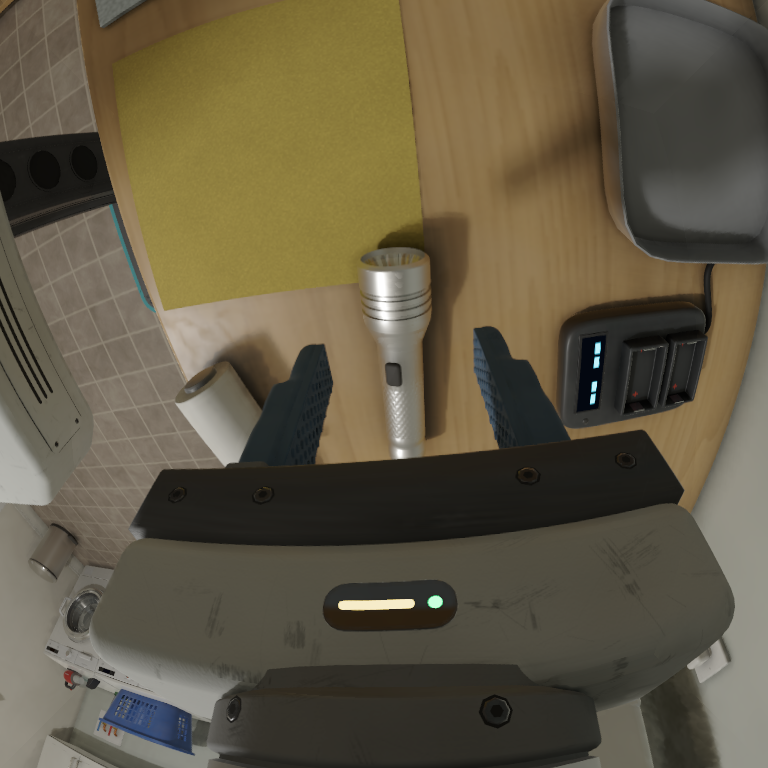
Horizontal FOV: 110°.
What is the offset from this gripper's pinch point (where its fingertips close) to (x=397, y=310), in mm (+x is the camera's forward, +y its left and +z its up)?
(65, -1, 31)

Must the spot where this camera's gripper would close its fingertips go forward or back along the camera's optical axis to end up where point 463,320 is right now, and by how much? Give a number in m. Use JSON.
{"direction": "forward", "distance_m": 0.113}

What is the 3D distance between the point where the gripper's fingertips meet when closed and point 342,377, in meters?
0.146

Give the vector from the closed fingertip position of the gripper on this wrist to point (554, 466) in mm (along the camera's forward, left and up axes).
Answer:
(-94, -25, -27)

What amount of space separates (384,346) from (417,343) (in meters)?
0.021

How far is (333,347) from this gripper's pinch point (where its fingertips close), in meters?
0.135

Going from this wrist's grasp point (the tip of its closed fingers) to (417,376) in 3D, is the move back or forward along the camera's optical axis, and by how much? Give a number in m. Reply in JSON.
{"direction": "forward", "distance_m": 0.104}

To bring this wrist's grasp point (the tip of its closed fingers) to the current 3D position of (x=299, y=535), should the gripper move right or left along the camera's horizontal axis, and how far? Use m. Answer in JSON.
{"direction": "left", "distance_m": 0.021}

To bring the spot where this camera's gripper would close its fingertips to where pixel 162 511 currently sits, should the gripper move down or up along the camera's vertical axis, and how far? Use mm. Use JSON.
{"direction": "down", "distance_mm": 38}

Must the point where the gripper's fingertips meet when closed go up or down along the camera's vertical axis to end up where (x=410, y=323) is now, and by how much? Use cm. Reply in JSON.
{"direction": "up", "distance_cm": 2.4}

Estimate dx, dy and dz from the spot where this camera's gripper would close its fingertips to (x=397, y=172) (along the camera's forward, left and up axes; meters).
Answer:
(0.059, -0.001, 0.119)

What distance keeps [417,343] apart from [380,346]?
24mm

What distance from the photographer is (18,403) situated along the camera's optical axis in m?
0.216

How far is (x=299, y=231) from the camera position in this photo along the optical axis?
0.244 m

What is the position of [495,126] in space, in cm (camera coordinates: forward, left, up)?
(20.5, -6.9, 15.9)

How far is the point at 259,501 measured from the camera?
0.072 m

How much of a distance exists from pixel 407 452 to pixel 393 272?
0.145 m

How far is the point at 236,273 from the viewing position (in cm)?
25.9

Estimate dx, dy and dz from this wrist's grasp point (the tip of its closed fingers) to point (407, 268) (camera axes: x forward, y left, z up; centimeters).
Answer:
(5.1, -0.6, 5.2)

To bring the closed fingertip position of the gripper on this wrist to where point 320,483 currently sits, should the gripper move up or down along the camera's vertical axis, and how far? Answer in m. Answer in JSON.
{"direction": "down", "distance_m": 0.031}
